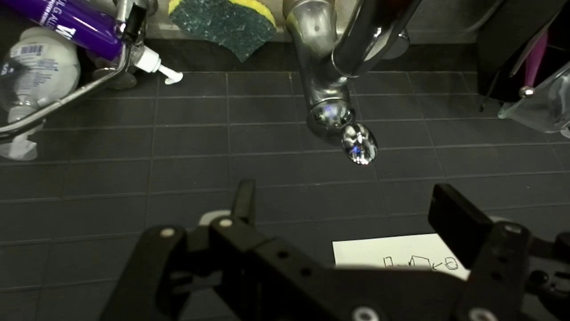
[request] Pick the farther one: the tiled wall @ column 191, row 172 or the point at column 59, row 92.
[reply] tiled wall @ column 191, row 172
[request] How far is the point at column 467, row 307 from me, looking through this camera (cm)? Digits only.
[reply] 7.2
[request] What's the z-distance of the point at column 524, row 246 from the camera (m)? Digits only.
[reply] 0.104
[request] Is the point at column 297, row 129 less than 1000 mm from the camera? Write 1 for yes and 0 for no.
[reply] 1
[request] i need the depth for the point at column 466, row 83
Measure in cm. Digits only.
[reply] 59.4
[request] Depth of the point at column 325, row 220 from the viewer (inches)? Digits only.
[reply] 18.5
